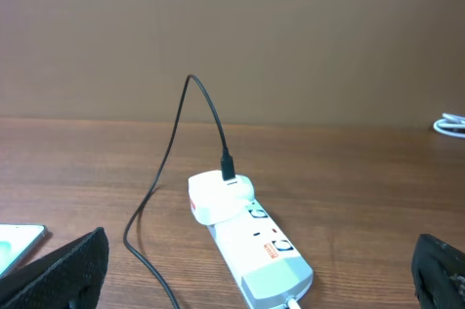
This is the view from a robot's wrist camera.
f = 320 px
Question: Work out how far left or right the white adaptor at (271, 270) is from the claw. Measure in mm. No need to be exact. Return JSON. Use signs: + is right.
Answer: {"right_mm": 8}

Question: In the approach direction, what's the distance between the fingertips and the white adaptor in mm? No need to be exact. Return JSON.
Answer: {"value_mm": 136}

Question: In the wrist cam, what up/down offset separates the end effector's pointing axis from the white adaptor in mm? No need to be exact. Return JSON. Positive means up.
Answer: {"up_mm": -160}

